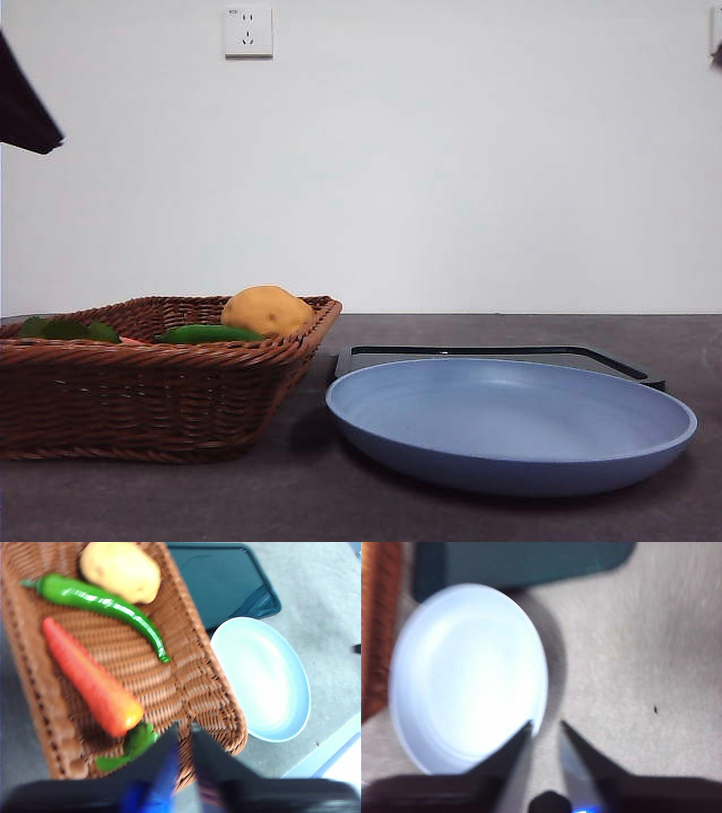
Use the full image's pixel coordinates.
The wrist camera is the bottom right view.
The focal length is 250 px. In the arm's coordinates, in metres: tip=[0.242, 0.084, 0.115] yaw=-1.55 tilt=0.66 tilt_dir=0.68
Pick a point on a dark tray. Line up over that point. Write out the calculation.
Dark tray: at (529, 564)
Where the gripper would land: (599, 726)
Offset right in the image ≈ -0.063 m
Offset up in the image ≈ 0.156 m
Image right, in the arm's axes = (cos(yaw), sin(yaw)) = (cos(-1.55), sin(-1.55)) = (0.021, -1.000)
Image up, in the arm's axes = (-sin(yaw), cos(yaw)) = (1.000, 0.021)
Move = offset right · image right + offset up · image up = -0.063 · (0.021, -1.000) + 0.156 · (1.000, 0.021) = (0.155, 0.066) m
New position = tip + move = (0.242, 0.084) + (0.155, 0.066) = (0.397, 0.150) m
Length of the move = √(0.155² + 0.066²) = 0.168 m
Lined up already (within 0.02 m)? 0.168 ≥ 0.02, so no
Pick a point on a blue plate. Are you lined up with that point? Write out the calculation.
Blue plate: at (462, 673)
Where the gripper would land: (599, 726)
Offset right in the image ≈ -0.151 m
Offset up in the image ≈ 0.054 m
Image right, in the arm's axes = (cos(yaw), sin(yaw)) = (cos(-1.55), sin(-1.55)) = (0.021, -1.000)
Image up, in the arm's axes = (-sin(yaw), cos(yaw)) = (1.000, 0.021)
Move = offset right · image right + offset up · image up = -0.151 · (0.021, -1.000) + 0.054 · (1.000, 0.021) = (0.051, 0.152) m
New position = tip + move = (0.242, 0.084) + (0.051, 0.152) = (0.293, 0.236) m
Length of the move = √(0.051² + 0.152²) = 0.160 m
Lined up (within 0.02 m)? 0.160 ≥ 0.02, so no
